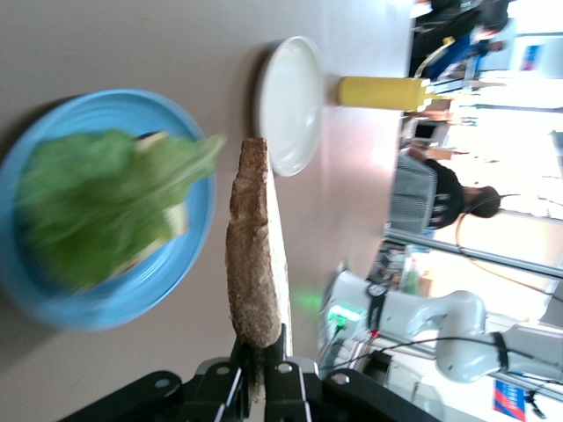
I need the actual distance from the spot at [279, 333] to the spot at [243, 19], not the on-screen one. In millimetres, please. 401 millimeters
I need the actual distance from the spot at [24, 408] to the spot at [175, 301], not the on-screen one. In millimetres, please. 164 millimeters
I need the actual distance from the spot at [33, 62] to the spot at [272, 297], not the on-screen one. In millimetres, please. 238 millimeters
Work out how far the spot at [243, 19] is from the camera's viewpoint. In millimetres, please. 414 millimeters
